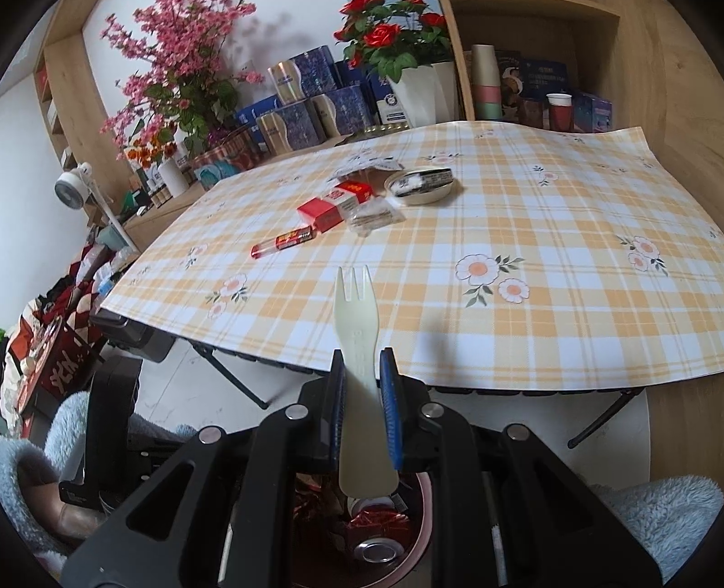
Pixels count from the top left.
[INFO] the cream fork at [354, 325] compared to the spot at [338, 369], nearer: spot at [338, 369]
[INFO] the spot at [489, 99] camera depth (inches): 18.6
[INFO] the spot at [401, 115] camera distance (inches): 29.9
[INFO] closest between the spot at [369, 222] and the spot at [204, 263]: spot at [369, 222]
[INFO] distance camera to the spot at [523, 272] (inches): 8.3
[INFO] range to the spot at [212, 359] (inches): 21.7
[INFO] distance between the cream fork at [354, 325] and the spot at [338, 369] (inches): 1.0
